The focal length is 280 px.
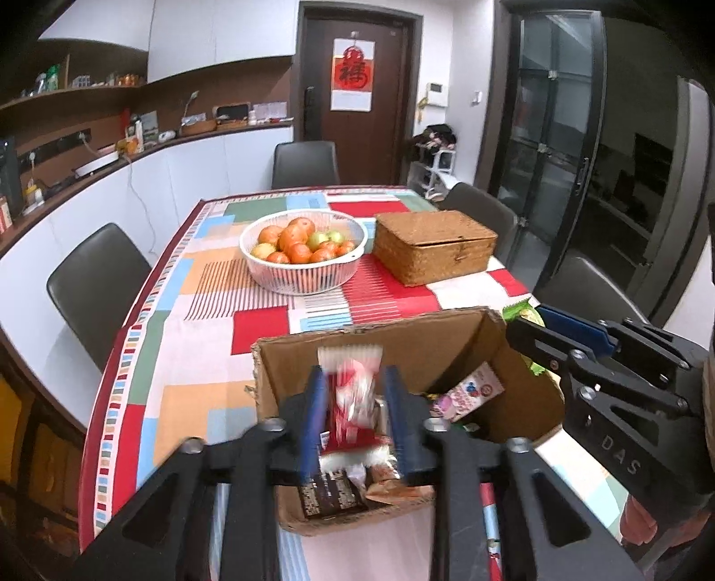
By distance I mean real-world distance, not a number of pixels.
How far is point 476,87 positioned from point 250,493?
2247 mm

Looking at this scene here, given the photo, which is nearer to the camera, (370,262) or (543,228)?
(370,262)

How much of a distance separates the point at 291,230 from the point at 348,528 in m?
0.517

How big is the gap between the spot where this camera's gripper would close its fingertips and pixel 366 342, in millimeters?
106

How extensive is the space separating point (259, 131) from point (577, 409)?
75.43 inches

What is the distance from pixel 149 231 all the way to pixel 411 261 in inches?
58.45

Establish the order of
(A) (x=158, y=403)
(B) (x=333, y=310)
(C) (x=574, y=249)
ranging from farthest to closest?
(C) (x=574, y=249) > (B) (x=333, y=310) > (A) (x=158, y=403)

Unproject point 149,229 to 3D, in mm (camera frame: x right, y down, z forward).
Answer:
(-1163, -421, 1198)

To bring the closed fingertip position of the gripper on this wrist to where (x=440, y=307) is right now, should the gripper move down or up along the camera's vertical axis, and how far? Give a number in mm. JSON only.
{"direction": "up", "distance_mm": 29}

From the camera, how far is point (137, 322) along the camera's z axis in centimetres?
39.2

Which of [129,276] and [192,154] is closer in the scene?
[129,276]

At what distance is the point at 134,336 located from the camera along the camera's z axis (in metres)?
0.367

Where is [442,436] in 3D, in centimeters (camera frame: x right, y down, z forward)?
(2.6, 3.9, 7.2)

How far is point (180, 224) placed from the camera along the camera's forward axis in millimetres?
1648

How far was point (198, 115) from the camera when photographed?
4.587 ft

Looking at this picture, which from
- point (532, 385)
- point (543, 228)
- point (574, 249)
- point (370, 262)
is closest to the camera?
point (532, 385)

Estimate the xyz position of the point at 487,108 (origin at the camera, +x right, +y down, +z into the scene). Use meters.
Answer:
(0.889, -1.304, 1.328)

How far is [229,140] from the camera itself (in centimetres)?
141.4

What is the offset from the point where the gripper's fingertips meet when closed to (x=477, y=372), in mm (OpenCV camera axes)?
(132, 38, 137)

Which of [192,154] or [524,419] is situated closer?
[524,419]

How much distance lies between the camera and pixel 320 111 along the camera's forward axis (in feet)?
5.941

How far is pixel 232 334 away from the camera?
16.10 inches

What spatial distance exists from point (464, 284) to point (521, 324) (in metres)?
0.452

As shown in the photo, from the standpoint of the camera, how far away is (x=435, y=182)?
191.8 cm

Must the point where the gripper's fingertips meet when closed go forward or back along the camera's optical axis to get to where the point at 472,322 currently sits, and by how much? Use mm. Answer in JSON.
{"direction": "forward", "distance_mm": 133}

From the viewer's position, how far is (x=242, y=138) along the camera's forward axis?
1435 mm
